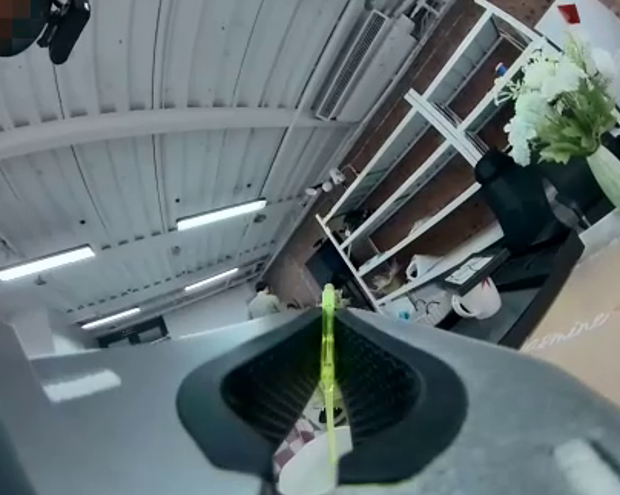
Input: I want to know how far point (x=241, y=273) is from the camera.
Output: The camera is 558.6 centimeters from point (x=241, y=273).
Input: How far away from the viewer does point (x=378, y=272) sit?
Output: Maybe 284.6 centimeters.
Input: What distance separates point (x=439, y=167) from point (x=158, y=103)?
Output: Approximately 269.2 centimeters.
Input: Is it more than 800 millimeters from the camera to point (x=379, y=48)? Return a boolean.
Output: True
